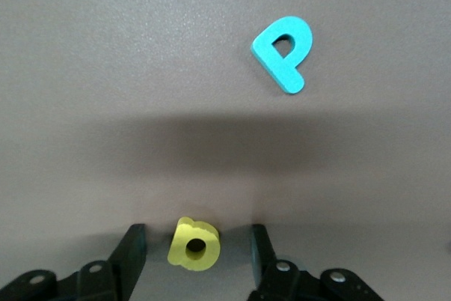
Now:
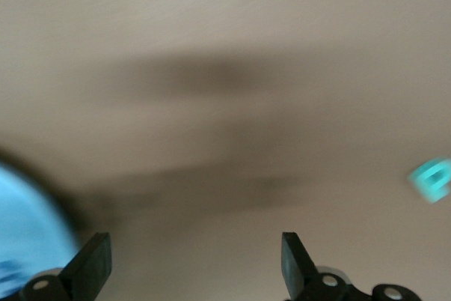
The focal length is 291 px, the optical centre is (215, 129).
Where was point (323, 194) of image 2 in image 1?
[88, 85]
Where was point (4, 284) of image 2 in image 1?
out of view
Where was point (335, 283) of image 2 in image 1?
on the gripper
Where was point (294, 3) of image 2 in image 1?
out of view
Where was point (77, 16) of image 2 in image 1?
out of view
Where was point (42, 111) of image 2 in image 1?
out of view
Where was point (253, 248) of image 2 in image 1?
out of view
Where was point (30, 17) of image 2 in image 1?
out of view
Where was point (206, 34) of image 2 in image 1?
out of view
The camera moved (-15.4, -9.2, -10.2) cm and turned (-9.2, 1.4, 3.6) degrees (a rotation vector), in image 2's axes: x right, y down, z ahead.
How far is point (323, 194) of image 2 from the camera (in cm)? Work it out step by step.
In image 1: (88, 85)
Lens distortion: small
Without the rotation = (88, 85) rotated by (9.2, -1.4, -3.6) degrees = (70, 44)
Disparity in x = 70 - 323 = -253 px
Pixels from centre = 70 - 215 = -145 px
Depth = (focal length * move right - pixels from centre * move ahead) / disparity = (291 * (-15.4) - (-145) * (-10.2)) / (-253) = (-4481.4 - 1479) / (-253) = -5960.4 / (-253) = 23.6 cm
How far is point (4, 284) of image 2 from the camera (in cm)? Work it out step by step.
In image 1: out of view, so can't triangulate
Depth by eye ≈ 24.5 cm
